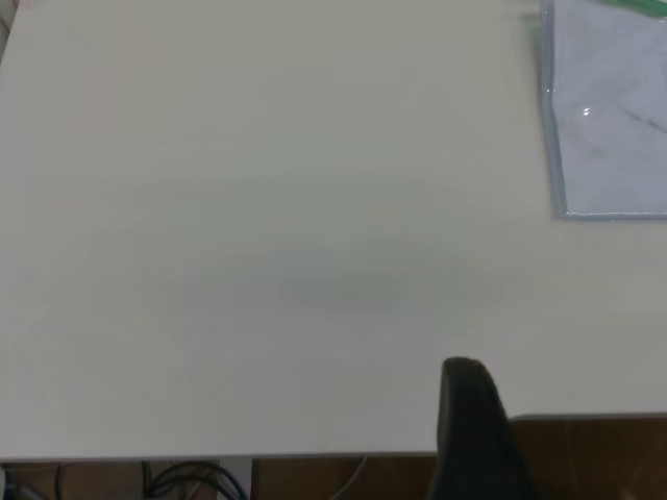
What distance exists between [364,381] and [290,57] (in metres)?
0.32

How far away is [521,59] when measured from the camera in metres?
0.60

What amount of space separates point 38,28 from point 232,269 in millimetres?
329

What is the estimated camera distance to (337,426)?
46.1 cm

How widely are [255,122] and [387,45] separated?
151 mm

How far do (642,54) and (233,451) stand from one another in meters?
0.51

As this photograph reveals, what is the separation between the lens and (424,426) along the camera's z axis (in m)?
0.46

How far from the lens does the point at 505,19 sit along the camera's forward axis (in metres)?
0.63

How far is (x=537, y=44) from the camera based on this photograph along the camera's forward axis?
0.61 m

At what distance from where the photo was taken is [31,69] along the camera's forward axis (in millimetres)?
602

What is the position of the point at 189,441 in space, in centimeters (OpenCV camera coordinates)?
(-10.8, 13.1, 45.8)

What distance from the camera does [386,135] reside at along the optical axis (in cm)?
56.9

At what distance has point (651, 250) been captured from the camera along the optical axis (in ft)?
1.70

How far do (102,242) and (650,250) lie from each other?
0.44 m

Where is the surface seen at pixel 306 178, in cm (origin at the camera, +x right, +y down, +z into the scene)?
(-2.9, -6.8, 55.0)

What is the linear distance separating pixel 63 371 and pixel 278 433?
0.17m

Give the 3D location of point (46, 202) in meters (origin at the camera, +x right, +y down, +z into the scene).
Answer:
(-0.247, -0.046, 0.541)

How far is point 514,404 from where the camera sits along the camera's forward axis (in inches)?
18.42
